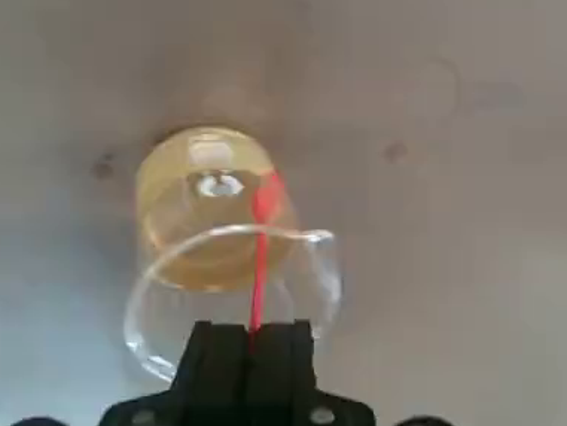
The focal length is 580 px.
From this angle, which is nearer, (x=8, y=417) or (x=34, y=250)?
(x=34, y=250)

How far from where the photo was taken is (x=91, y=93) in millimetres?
251

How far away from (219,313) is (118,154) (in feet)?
0.287

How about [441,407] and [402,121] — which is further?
[441,407]

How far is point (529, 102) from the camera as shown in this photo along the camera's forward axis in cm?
30.3

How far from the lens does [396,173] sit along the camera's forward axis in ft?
1.016

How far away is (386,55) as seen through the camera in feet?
0.889

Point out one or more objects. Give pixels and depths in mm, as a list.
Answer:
- solution (197,207): 217 mm
- measuring cup (218,233): 194 mm

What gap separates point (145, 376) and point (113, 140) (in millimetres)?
156

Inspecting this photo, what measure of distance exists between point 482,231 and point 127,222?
0.206m

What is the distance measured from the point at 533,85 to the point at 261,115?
0.146 metres

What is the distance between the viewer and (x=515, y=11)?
272 millimetres

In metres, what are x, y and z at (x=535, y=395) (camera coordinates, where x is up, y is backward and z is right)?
(-0.141, -0.455, 0.196)

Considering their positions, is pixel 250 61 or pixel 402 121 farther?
pixel 402 121

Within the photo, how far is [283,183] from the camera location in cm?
29.0

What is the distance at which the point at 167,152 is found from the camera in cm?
25.8

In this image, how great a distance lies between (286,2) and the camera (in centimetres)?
24.7

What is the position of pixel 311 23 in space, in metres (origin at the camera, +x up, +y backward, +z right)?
(0.086, -0.254, 0.013)
